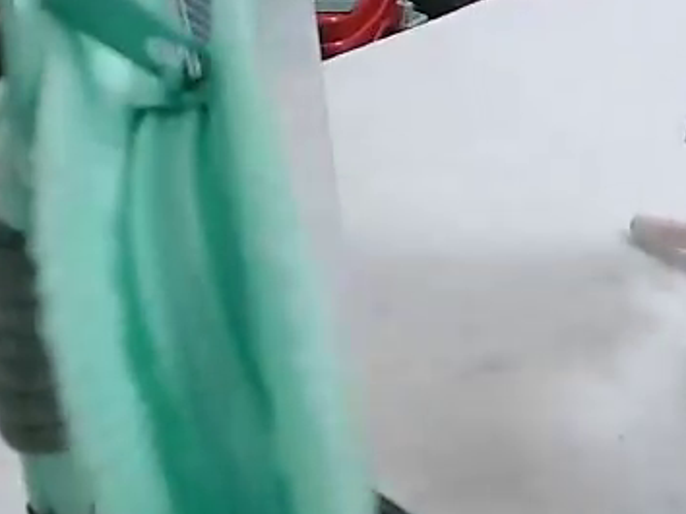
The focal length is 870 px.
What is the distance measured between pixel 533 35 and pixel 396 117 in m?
0.104

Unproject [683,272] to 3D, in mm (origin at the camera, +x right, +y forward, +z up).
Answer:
(130, 342, -6)

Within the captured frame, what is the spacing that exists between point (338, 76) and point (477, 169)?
0.129 meters

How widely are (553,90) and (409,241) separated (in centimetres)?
13.4

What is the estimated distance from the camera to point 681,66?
45.5 centimetres

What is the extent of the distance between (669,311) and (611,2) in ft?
0.838

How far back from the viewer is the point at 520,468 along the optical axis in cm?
28.4

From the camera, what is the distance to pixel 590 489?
27.4 centimetres

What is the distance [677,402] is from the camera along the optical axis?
0.970 ft

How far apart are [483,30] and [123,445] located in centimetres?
46.3

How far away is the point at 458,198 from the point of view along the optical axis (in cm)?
40.1

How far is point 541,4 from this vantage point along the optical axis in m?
0.532

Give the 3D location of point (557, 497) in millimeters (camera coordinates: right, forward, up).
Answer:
(66, 273, -75)

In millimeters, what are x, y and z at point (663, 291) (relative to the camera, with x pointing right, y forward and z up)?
(121, 337, -13)

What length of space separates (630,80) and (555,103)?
0.134 feet

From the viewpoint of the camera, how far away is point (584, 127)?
428 mm

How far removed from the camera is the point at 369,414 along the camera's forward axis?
0.309 m

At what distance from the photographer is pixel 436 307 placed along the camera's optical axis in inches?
13.70
